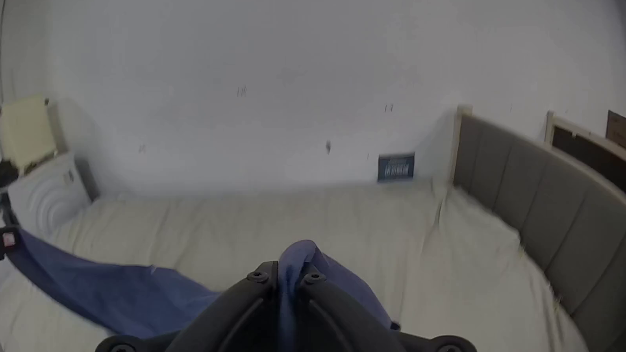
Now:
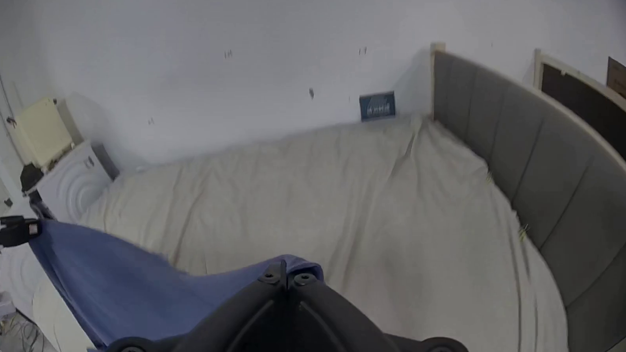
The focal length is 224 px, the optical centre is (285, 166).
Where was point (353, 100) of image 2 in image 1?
[371, 158]
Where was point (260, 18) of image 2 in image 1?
[285, 53]
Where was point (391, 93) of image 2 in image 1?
[412, 155]
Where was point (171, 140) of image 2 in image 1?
[161, 173]
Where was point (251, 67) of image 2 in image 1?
[266, 106]
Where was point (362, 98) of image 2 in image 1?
[381, 157]
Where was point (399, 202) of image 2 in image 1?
[434, 283]
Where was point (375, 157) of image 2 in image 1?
[400, 226]
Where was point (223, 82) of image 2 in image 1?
[231, 119]
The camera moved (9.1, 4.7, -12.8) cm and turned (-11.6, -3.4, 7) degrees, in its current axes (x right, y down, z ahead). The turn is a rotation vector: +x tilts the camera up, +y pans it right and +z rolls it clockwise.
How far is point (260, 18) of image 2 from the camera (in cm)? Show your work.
Same point in image 1: (285, 53)
Lens distortion: too large to triangulate
Depth ≈ 84.5 cm
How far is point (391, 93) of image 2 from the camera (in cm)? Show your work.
Same point in image 1: (412, 155)
Lens distortion: too large to triangulate
Depth ≈ 96.3 cm
